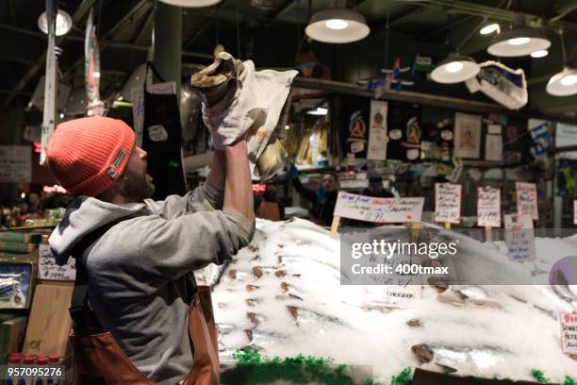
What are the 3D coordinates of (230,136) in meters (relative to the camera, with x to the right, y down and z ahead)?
(-0.15, -0.14, 1.31)

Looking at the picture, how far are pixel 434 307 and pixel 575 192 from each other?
9.08 m

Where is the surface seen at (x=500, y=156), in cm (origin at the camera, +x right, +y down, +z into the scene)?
(355, -61, 853)

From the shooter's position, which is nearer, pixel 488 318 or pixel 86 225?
pixel 86 225

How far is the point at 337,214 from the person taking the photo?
302 centimetres

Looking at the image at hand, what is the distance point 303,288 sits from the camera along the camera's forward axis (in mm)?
2775

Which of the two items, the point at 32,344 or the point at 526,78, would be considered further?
the point at 526,78

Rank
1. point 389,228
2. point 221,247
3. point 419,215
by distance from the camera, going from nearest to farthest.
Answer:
point 221,247 < point 389,228 < point 419,215

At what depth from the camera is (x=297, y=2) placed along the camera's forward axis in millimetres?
6492

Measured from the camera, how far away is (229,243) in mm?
1238

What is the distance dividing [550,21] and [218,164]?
517 cm

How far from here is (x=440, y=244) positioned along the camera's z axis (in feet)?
7.26

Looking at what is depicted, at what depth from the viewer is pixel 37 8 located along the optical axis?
22.4 ft

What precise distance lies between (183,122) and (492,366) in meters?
4.07

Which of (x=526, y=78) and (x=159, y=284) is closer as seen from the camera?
(x=159, y=284)

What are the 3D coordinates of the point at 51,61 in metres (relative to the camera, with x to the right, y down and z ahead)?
(-1.38, -0.76, 2.97)

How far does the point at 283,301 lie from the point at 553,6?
474 centimetres

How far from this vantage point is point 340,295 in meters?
2.65

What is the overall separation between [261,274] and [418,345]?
104cm

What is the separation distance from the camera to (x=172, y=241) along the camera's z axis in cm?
121

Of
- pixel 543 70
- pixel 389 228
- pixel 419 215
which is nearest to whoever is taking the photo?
pixel 389 228

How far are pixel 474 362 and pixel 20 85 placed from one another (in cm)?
1055

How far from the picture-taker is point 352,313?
252cm
